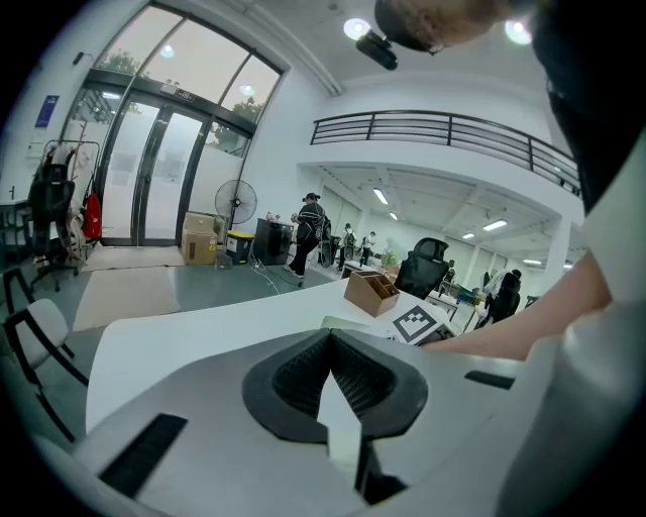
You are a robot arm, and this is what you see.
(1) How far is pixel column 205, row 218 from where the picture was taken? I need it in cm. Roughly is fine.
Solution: 216 cm
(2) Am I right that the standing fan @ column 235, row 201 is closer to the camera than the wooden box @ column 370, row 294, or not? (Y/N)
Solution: N
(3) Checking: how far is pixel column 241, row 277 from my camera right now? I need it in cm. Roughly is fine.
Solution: 207 cm
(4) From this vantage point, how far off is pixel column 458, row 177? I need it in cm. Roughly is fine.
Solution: 171 cm
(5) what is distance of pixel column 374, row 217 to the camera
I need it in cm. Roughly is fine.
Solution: 518 cm
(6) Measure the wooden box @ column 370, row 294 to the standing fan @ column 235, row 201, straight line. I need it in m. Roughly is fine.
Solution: 2.73 m
